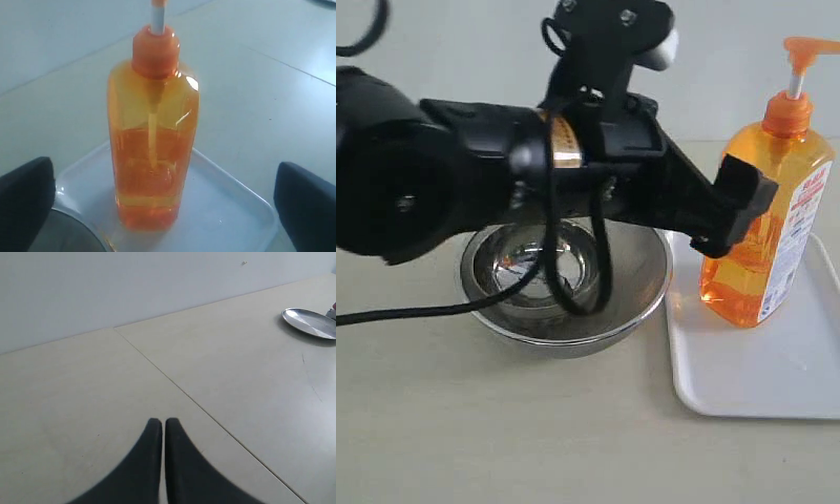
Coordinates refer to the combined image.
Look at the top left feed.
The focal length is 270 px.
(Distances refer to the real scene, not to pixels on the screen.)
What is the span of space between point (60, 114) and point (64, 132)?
0.152ft

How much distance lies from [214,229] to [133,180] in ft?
0.47

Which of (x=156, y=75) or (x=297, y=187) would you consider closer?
(x=297, y=187)

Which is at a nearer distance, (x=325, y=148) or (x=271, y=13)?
(x=325, y=148)

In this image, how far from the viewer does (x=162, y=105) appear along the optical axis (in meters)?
0.22

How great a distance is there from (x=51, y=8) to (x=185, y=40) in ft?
1.03

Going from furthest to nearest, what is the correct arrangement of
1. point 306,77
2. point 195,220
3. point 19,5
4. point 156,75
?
point 306,77 → point 19,5 → point 195,220 → point 156,75

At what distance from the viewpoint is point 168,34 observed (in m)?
0.19

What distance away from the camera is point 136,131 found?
0.763 ft

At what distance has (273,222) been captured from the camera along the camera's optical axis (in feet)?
1.18

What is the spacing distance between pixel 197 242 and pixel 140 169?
0.14 meters

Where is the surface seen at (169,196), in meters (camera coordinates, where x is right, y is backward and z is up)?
(0.002, -0.303, -0.077)

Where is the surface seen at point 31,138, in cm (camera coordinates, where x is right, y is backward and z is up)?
(-21.5, -43.9, -2.0)

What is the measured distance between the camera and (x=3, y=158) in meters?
0.41

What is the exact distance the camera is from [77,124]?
1.528ft

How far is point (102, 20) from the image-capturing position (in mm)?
590

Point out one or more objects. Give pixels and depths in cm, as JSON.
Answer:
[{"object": "orange soap bottle", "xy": [153, 156], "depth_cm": 25.5}]

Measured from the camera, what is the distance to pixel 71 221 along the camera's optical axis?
278mm
